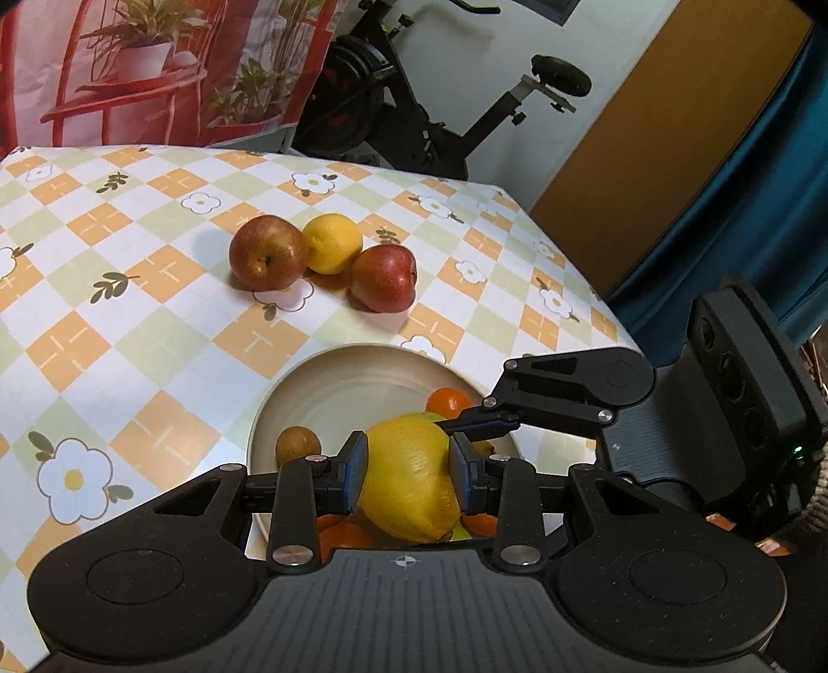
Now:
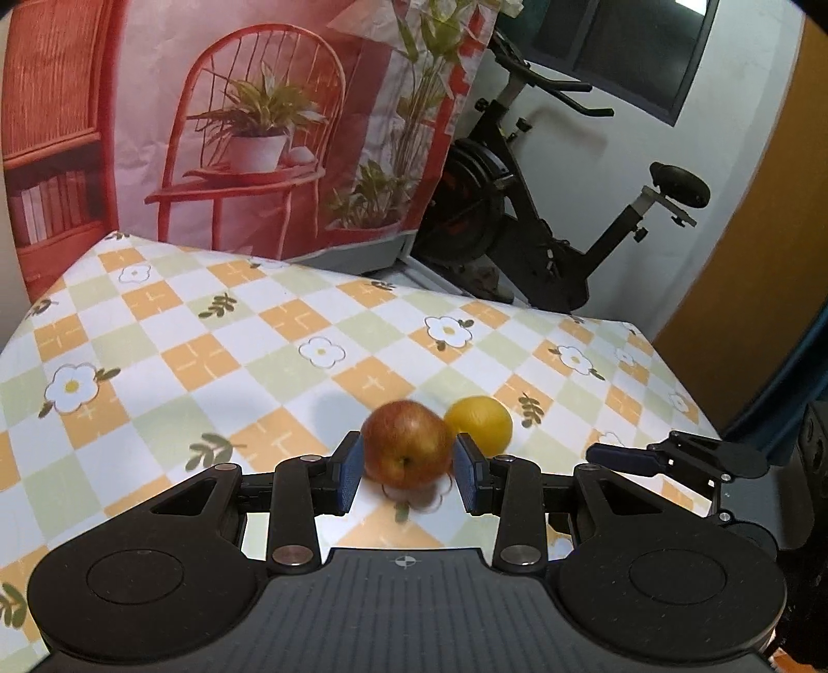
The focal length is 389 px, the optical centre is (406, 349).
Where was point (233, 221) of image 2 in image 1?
[121, 128]
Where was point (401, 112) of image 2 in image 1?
[283, 13]
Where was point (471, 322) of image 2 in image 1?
[335, 176]
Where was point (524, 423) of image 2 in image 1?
hidden
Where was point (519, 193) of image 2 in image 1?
[399, 83]
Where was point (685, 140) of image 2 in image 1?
[574, 40]
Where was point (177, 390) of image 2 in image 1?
[82, 247]
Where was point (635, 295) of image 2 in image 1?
[516, 177]
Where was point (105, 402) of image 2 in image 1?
[22, 270]
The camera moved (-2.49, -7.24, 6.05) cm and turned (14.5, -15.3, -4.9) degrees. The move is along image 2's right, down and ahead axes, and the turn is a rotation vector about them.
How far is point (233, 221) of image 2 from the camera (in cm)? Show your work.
In image 1: (121, 128)
Lens distortion: too large to triangulate
Estimated depth ≈ 76.7 cm
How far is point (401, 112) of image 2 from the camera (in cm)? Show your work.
In image 1: (283, 13)
Lens distortion: too large to triangulate
Estimated depth ≈ 93.2 cm
